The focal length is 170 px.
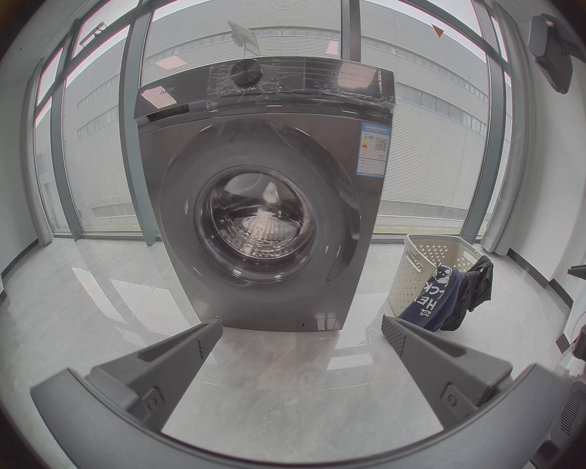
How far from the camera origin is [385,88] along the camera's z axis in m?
0.241

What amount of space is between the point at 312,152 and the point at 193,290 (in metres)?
0.555

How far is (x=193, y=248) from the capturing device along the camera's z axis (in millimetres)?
411

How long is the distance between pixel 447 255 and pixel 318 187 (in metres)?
0.826

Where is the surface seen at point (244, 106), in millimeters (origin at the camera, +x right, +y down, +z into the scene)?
(-95, -243, 271)

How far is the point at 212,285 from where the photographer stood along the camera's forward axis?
1.612 ft

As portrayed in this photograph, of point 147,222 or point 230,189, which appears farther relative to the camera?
point 147,222

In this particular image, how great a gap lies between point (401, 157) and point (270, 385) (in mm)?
1475

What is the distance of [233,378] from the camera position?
451mm

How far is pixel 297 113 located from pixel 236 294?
515mm

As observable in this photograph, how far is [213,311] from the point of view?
0.571 meters

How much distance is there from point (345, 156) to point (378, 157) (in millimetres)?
74

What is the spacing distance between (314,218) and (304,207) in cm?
3.4

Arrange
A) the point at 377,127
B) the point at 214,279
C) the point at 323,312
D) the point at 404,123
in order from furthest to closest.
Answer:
the point at 404,123 > the point at 323,312 > the point at 214,279 > the point at 377,127

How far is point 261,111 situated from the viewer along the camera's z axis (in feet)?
0.908

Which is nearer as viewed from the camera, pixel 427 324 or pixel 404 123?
pixel 427 324

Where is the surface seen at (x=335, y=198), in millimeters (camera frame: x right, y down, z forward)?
(92, -79, 359)

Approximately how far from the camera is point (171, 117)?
10.81 inches

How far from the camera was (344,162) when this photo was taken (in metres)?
0.324

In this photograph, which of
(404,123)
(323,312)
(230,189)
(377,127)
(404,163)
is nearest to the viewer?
(377,127)

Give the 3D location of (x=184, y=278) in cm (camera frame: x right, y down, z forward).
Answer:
(-35.6, 14.3, 49.3)

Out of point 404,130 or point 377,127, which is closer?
point 377,127

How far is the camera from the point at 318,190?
35.3cm
